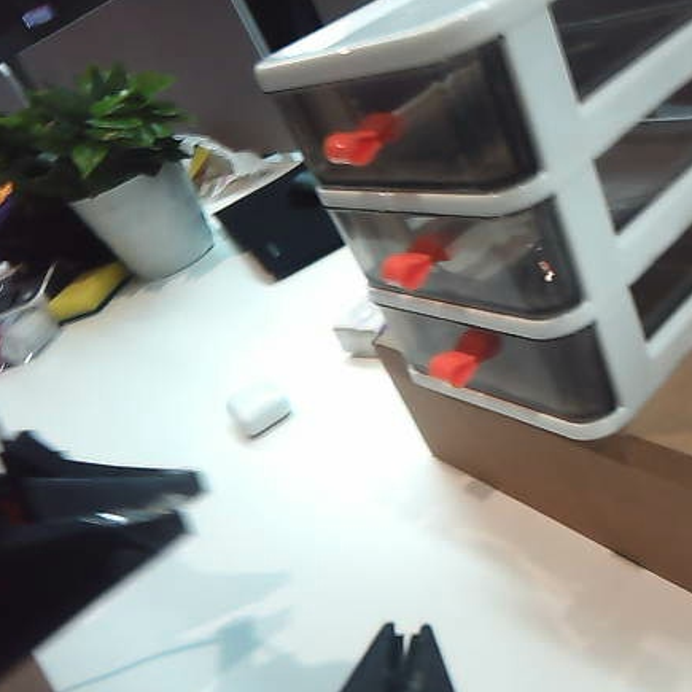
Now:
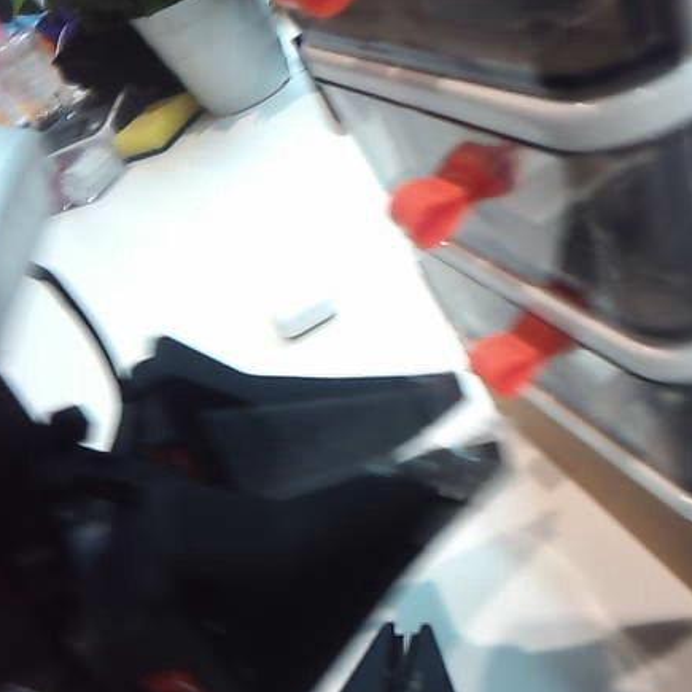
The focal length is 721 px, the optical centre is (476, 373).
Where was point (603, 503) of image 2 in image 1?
[523, 496]
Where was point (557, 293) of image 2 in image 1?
[486, 310]
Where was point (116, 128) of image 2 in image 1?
[49, 295]
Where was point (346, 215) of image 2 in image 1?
[285, 342]
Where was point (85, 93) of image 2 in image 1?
[15, 268]
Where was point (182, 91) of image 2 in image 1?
[113, 261]
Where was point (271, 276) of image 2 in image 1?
[224, 394]
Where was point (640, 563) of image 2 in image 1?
[554, 530]
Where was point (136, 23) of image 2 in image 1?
[75, 205]
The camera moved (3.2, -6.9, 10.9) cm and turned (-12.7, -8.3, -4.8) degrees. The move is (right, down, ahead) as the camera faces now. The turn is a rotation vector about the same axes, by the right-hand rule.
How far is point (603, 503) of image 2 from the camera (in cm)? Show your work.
Same point in image 1: (523, 496)
Lens distortion: small
Corrected for the turn = (523, 496) rotated by (12.7, 8.3, 4.8) degrees = (625, 344)
Shift in y = 344 − 503 = -159 px
Pixels from centre = 344 − 373 = -29 px
Depth = (focal length × move down − pixels from centre × move ahead) / shift = (721 × (-6.9) − (-29) × 10.9) / (-159) = (-4974.9 − (-316.1)) / (-159) = -4658.8 / (-159) = 29.3 cm
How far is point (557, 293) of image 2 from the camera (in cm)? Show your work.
Same point in image 1: (486, 310)
Lens distortion: small
Corrected for the turn = (486, 310) rotated by (12.7, 8.3, 4.8) degrees = (607, 147)
Shift in y = 147 − 293 = -146 px
Pixels from centre = 147 − 373 = -226 px
Depth = (focal length × move down − pixels from centre × move ahead) / shift = (721 × (-6.9) − (-226) × 10.9) / (-146) = (-4974.9 − (-2463.4)) / (-146) = -2511.5 / (-146) = 17.2 cm
